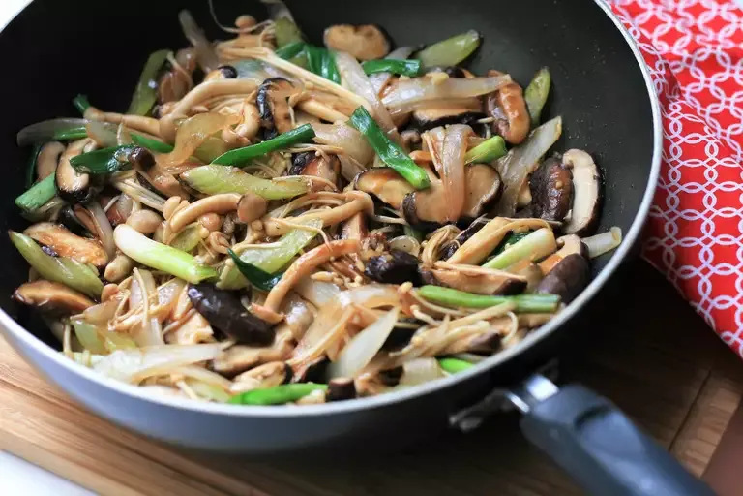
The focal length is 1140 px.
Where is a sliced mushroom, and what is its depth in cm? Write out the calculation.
Position in the image: (437, 206)
Edge pixels: (404, 215), (500, 181)
Span in the image = √((500 - 404)² + (215 - 181)²) = 102 px
Real span ≈ 4.1 cm
Depth = focal length × real span / span in the image = 1140 × 4.1 / 102 = 45.8 cm
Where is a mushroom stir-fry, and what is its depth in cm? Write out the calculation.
Position in the image: (305, 220)
Edge pixels: (10, 234), (600, 196)
Span in the image = √((600 - 10)² + (234 - 196)²) = 591 px
Real span ≈ 23.5 cm
Depth = focal length × real span / span in the image = 1140 × 23.5 / 591 = 45.3 cm
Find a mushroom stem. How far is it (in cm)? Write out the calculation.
Position in the image: (325, 215)
Edge pixels: (265, 230), (372, 201)
Span in the image = √((372 - 265)² + (230 - 201)²) = 111 px
Real span ≈ 4.4 cm
Depth = focal length × real span / span in the image = 1140 × 4.4 / 111 = 45.2 cm
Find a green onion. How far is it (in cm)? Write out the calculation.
Position in the image: (490, 300)
Edge pixels: (418, 294), (558, 305)
Span in the image = √((558 - 418)² + (305 - 294)²) = 140 px
Real span ≈ 5.1 cm
Depth = focal length × real span / span in the image = 1140 × 5.1 / 140 = 41.5 cm
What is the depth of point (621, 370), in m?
0.433
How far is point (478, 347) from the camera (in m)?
0.399
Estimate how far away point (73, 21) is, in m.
0.503
